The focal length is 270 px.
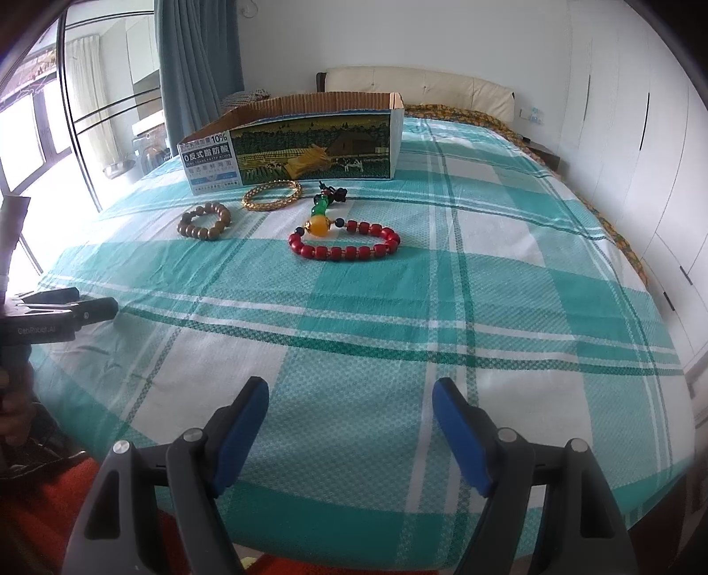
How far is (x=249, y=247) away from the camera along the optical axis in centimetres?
21.1

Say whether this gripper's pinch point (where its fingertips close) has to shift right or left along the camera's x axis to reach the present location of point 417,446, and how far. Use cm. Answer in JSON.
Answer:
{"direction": "right", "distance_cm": 2.9}

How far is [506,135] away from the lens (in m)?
1.593

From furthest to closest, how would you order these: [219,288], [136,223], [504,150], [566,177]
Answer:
[566,177], [504,150], [136,223], [219,288]

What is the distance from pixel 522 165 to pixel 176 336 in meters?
0.534

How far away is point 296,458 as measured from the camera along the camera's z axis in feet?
0.342

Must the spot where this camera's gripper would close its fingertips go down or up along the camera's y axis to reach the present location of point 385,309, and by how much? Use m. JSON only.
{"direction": "up", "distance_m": 0.035}

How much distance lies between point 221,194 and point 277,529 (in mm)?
347

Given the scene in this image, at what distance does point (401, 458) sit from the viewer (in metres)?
0.103

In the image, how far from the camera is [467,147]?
407mm

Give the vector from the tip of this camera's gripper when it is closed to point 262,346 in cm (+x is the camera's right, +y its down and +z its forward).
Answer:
(-4.9, -1.4, 1.6)

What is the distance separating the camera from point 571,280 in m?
0.169

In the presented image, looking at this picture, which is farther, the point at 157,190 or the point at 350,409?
the point at 157,190

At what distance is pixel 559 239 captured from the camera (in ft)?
0.685

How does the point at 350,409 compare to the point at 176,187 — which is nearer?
the point at 350,409

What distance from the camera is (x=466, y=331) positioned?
0.475 feet

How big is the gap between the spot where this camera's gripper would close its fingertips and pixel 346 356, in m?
0.015

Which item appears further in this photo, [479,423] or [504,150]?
[504,150]

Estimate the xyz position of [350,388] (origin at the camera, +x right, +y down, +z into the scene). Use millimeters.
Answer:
(1, 39, 128)

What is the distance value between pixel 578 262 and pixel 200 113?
2167 millimetres

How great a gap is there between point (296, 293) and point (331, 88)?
250.7 cm

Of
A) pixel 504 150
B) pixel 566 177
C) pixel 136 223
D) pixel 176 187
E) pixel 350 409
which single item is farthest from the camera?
pixel 566 177

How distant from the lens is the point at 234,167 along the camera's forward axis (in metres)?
0.286

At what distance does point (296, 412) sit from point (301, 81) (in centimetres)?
281.8

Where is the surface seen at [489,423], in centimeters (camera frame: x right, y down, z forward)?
(4.7, 3.9, 7.6)

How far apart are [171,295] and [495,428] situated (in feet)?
0.721

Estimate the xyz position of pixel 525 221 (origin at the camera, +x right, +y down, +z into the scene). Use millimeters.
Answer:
(183, -88, 228)
